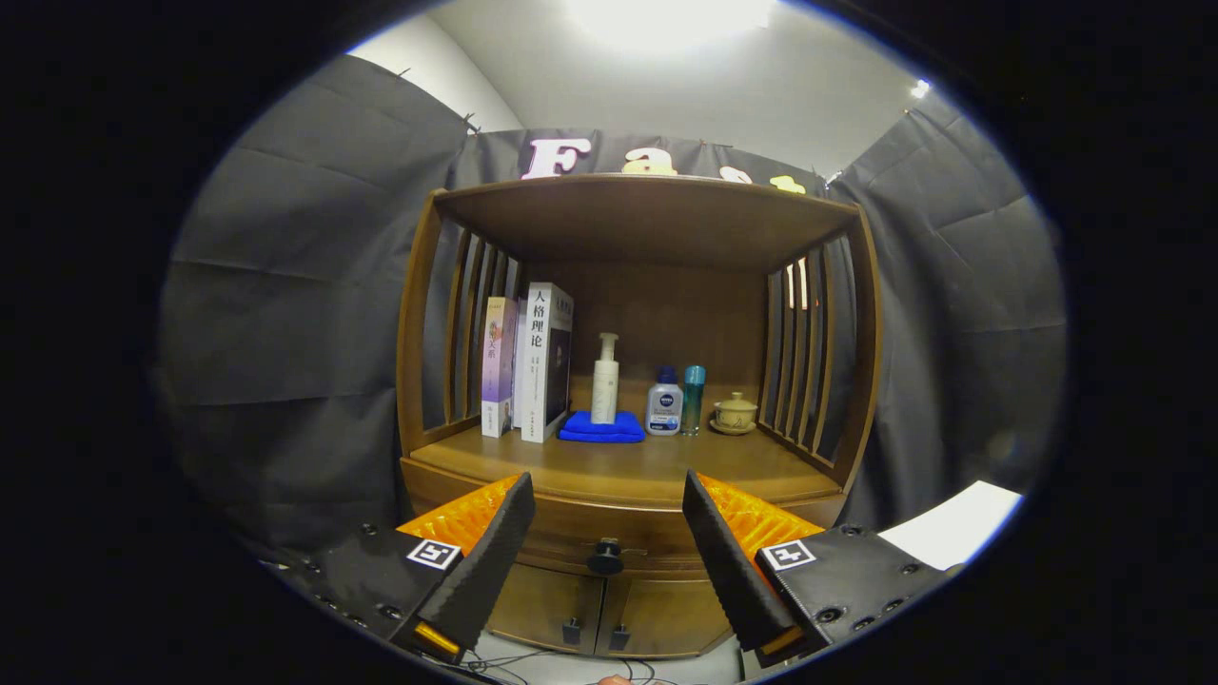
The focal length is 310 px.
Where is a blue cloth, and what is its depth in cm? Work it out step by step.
Position in the image: (623, 431)
Edge pixels: (562, 427), (640, 427)
Apparent size = 640 - 562 = 78 px
Real size ≈ 12.3 cm
Depth = focal length * real size / apparent size = 310 * 12.3 / 78 = 48.9 cm
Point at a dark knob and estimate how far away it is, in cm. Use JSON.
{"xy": [602, 562], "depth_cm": 24.4}
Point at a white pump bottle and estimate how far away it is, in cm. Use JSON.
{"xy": [606, 367], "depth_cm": 53.1}
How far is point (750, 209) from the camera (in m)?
0.317
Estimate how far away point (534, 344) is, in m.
0.438
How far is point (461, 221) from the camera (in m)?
0.383
